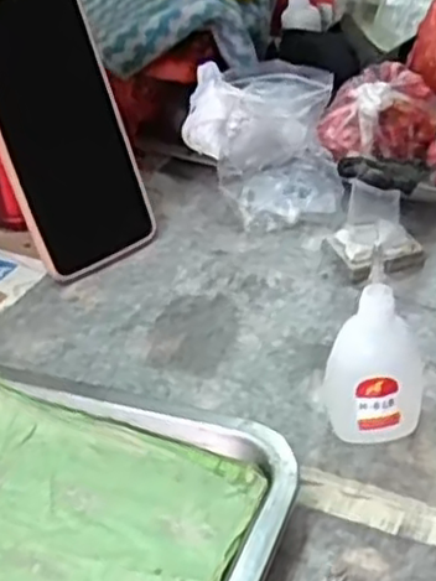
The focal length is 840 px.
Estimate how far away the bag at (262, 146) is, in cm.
56.8
